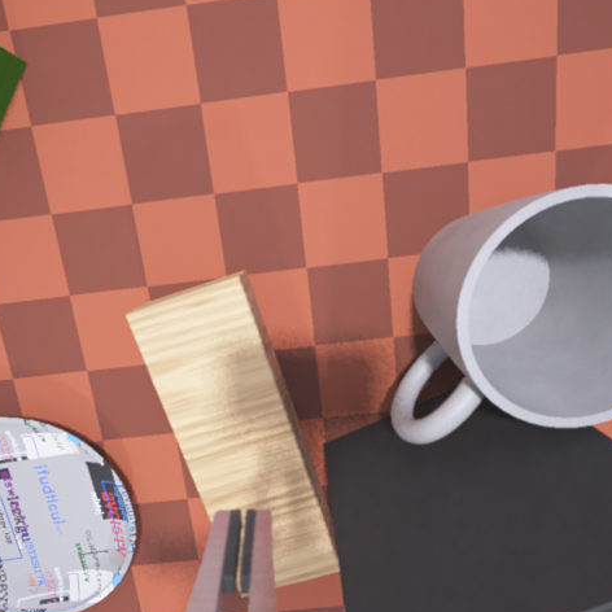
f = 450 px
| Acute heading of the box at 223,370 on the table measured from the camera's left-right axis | 72 degrees |
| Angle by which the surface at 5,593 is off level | 29 degrees |
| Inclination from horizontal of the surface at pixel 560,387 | 87 degrees |
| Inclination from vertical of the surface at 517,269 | 90 degrees |
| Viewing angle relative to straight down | 10 degrees |
